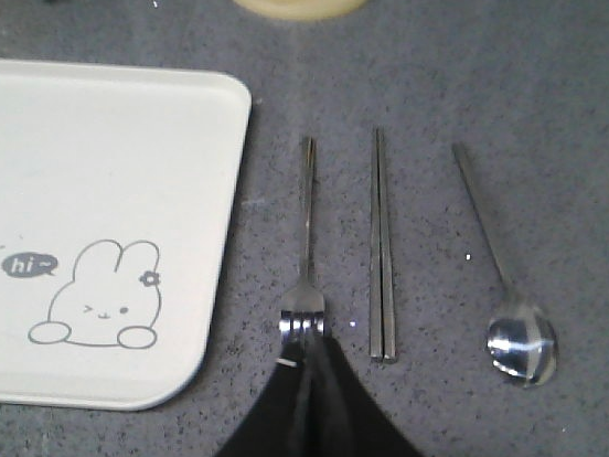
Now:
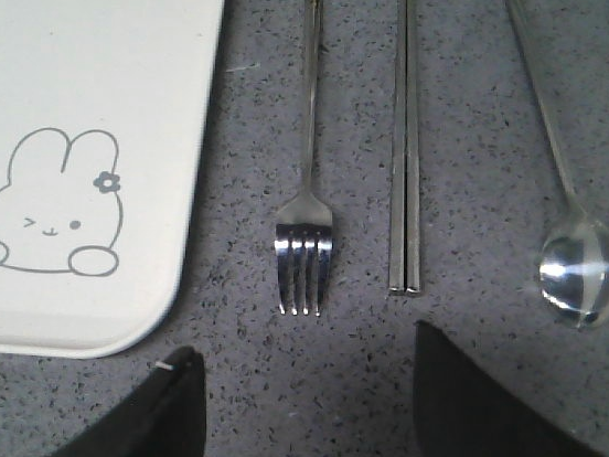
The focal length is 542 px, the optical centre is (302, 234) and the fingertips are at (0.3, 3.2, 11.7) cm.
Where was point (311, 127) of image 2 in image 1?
[307, 237]
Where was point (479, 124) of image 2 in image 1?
[436, 234]
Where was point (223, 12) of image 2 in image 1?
[241, 157]
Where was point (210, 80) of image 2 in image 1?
[230, 203]
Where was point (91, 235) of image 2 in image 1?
[135, 318]
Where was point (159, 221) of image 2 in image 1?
[189, 307]
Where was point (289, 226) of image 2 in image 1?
[291, 309]
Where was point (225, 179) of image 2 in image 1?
[241, 275]
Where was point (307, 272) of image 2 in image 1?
[305, 344]
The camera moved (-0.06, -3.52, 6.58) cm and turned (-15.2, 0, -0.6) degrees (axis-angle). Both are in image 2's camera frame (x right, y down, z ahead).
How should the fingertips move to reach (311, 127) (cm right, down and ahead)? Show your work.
Same point in image 1: (307, 237)
Lens distortion: small
Without the rotation = (307, 237) rotated by (15.2, 0, 0.6) degrees = (308, 90)
Shift in y = 90 − 127 = -37 px
Pixels from centre = 90 − 234 = -144 px
Depth = (focal length × move down − pixels from centre × move ahead) / shift = (542 × (-3.52) − (-144) × 6.58) / (-37) = (-1907.84 − (-947.52)) / (-37) = -960.32 / (-37) = 26.0 cm
Right of the camera = (x − centre x) × depth / focal length = (311 − 302) × 26.0 / 542 = 0.4 cm
Down from the camera = (y − centre y) × depth / focal length = (127 − 234) × 26.0 / 542 = -5.1 cm
From the fingertips = (right, down, depth) − fingertips = (0.4, -5.1, 26.0) − (0.3, 3.2, 11.7) = (0.1, -8.3, 14.3) cm
Is that point where the fingertips would close? no
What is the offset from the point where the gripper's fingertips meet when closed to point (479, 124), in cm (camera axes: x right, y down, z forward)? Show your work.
Same point in image 1: (436, 234)
Lens distortion: small
Without the rotation = (436, 234) rotated by (15.2, 0, 0.6) degrees = (442, 88)
Shift in x = 442 − 479 = -37 px
Pixels from centre = 442 − 302 = 140 px
Depth = (focal length × move right − pixels from centre × move ahead) / shift = (542 × (-0.06) − 140 × 6.58) / (-37) = (-32.52 − 921.2) / (-37) = -953.72 / (-37) = 25.8 cm
Right of the camera = (x − centre x) × depth / focal length = (479 − 302) × 25.8 / 542 = 8.4 cm
Down from the camera = (y − centre y) × depth / focal length = (124 − 234) × 25.8 / 542 = -5.2 cm
From the fingertips = (right, down, depth) − fingertips = (8.4, -5.2, 25.8) − (0.3, 3.2, 11.7) = (8.1, -8.4, 14.1) cm
Is that point where the fingertips would close? no
